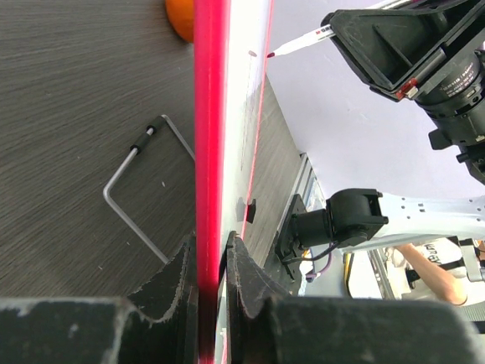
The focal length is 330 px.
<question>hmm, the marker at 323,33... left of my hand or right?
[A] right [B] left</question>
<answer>[A]</answer>
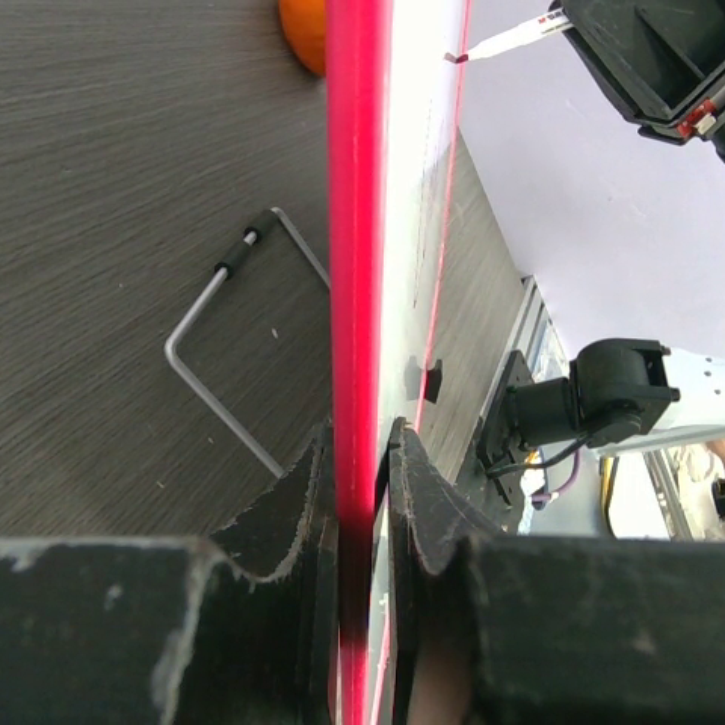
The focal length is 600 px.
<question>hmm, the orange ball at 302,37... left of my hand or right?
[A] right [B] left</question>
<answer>[B]</answer>
